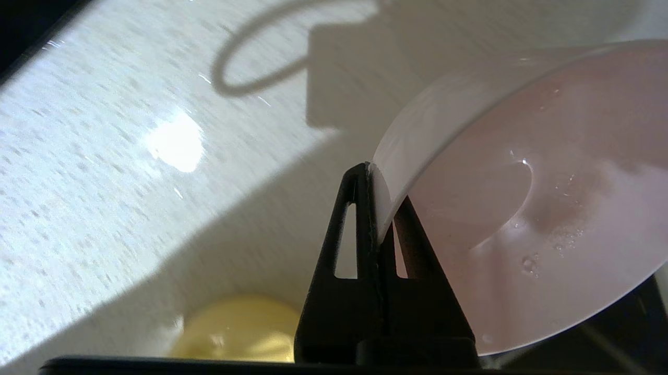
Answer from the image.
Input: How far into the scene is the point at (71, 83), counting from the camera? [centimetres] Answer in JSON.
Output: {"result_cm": 18.9}
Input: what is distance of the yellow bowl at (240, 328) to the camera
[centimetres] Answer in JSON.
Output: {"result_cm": 24.6}
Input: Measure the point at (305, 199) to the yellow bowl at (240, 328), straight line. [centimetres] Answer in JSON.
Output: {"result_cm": 10.7}
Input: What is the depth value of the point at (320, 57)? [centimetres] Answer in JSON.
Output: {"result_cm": 20.0}
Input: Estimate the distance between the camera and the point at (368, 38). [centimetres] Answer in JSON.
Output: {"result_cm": 20.1}
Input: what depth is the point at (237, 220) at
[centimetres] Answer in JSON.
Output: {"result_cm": 23.5}
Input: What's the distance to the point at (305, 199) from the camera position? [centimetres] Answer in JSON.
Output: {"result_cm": 23.5}
